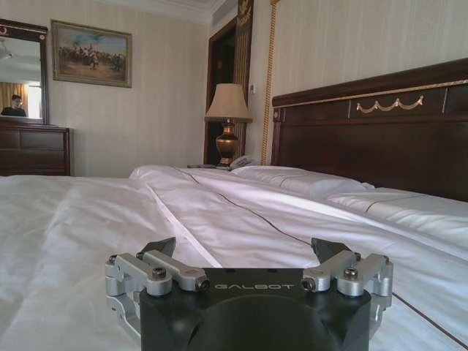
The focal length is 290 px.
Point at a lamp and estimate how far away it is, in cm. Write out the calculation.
Location: (228, 107)
Edge pixels: (218, 84), (237, 147)
Apparent span = sqrt((237 - 218)**2 + (147 - 84)**2) = 66 px
Actual span ~ 57.3 cm
Distance = focal length * actual span / apparent span = 290 * 57.3 / 66 = 251.8 cm
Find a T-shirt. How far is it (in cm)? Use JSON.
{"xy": [15, 111], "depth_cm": 290.1}
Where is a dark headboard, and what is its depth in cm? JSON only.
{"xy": [341, 129], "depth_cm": 158.3}
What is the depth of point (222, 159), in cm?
259.4
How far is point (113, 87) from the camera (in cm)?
326.7
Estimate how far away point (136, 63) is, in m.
3.33
